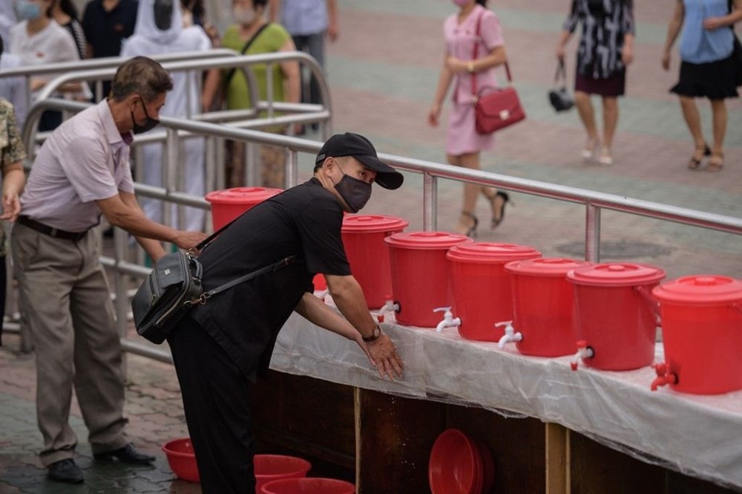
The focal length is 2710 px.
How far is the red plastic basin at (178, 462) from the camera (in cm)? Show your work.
Opposite edges: (178, 438), (190, 482)
Physical size ~ 20.7 cm
Apparent size = sqrt((190 - 178)**2 + (482 - 438)**2) = 46 px
Distance from the camera = focal length * physical size / apparent size = 2710 * 20.7 / 46 = 1219.5 cm
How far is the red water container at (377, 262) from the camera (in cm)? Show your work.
Opposite edges: (391, 216), (371, 310)
Physical size ~ 38.1 cm
Apparent size = sqrt((391 - 371)**2 + (310 - 216)**2) = 96 px
Distance from the camera = focal length * physical size / apparent size = 2710 * 38.1 / 96 = 1075.5 cm
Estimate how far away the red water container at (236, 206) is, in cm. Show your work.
Opposite edges: (212, 230), (280, 189)
Physical size ~ 34.9 cm
Apparent size = sqrt((280 - 212)**2 + (230 - 189)**2) = 79 px
Distance from the camera = focal length * physical size / apparent size = 2710 * 34.9 / 79 = 1197.2 cm
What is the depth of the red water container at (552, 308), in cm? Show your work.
Opposite edges: (547, 258), (547, 357)
Physical size ~ 33.5 cm
Apparent size = 357 - 258 = 99 px
Distance from the camera = focal length * physical size / apparent size = 2710 * 33.5 / 99 = 917.0 cm
